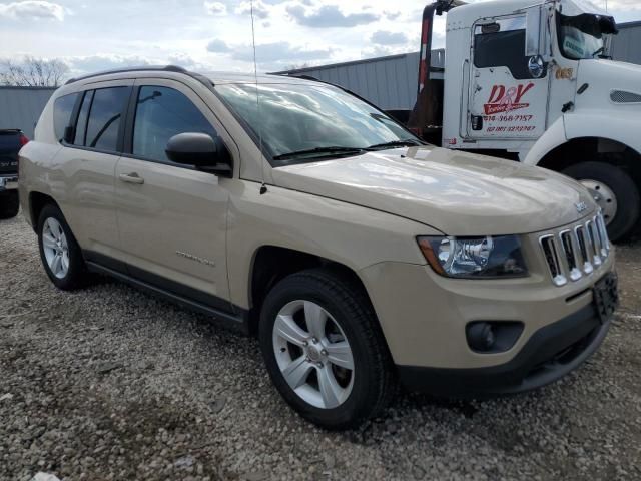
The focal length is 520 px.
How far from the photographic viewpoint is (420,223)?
7.03 ft

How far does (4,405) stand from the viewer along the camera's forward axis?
289 centimetres

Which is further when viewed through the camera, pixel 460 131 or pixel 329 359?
pixel 460 131

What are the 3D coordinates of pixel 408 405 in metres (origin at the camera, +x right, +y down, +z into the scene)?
(0.46, 0.87, 2.76)

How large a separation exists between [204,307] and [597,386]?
2.28 m

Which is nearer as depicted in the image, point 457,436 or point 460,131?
point 457,436

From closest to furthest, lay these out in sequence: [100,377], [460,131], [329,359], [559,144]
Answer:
[329,359], [100,377], [559,144], [460,131]

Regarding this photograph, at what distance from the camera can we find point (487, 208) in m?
2.19

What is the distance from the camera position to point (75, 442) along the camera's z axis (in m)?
2.55

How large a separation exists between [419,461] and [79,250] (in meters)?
3.32

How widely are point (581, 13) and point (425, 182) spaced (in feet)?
15.6

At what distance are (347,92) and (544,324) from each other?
2.59 metres

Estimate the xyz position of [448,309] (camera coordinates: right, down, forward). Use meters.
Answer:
(0.51, 0.27, 2.08)

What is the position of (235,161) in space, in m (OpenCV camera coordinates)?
(-0.46, -0.43, 2.84)

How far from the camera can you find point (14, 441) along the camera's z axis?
2.57 m

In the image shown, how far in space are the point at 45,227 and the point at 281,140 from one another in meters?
2.95

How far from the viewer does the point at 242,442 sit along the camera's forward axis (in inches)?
99.0

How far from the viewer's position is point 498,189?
241cm

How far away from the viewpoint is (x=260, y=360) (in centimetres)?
330

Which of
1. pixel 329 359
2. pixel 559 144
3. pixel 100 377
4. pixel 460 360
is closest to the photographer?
pixel 460 360

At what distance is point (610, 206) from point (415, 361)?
4296 mm

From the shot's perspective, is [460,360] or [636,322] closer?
[460,360]

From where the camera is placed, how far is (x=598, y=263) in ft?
8.27
